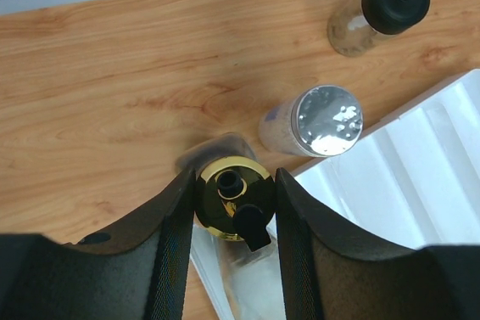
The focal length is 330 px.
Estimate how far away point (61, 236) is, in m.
0.37
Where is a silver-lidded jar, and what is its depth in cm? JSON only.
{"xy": [320, 124], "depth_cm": 26.1}
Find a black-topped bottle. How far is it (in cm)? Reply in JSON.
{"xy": [393, 2], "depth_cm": 31.8}
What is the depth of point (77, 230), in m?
0.37
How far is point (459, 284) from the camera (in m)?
0.03
